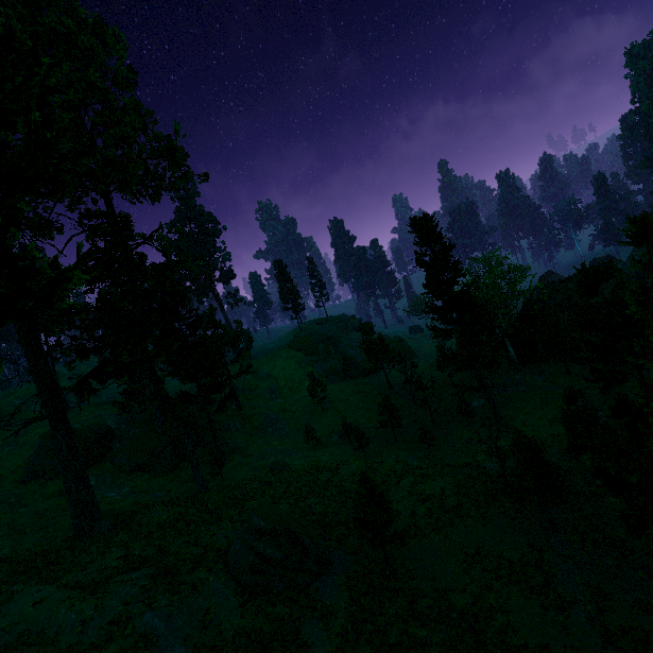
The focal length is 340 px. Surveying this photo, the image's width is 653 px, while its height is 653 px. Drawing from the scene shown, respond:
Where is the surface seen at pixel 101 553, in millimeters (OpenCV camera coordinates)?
(-14709, 14868, 22117)

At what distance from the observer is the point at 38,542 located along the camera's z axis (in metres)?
27.6

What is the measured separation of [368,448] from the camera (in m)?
40.1

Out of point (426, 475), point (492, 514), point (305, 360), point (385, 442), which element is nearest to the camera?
point (492, 514)

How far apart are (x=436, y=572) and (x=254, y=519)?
1145 centimetres

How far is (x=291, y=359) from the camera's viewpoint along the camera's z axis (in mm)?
64845

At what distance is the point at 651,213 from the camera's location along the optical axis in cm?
1282

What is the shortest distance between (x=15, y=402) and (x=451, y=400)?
71422 mm

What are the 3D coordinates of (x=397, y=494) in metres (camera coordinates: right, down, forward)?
(6.10, 14.47, 29.38)

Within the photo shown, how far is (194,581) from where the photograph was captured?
62.8 feet

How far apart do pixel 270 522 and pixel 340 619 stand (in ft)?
20.1

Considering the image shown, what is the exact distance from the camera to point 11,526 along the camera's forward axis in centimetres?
2915

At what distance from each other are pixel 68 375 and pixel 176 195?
153 ft

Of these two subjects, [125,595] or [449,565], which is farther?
[449,565]

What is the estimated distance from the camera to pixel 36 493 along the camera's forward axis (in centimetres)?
3400

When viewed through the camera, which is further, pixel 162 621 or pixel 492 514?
pixel 492 514

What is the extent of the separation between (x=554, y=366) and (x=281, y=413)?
37828mm

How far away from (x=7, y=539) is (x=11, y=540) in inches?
14.2

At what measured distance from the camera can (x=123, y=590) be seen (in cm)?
1792

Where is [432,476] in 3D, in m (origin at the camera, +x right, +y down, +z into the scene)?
(9.68, 13.71, 31.22)

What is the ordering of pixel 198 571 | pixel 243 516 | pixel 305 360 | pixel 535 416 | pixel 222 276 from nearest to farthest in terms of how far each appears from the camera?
pixel 198 571 < pixel 243 516 < pixel 535 416 < pixel 305 360 < pixel 222 276

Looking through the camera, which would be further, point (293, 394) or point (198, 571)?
point (293, 394)

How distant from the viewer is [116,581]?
18523 millimetres
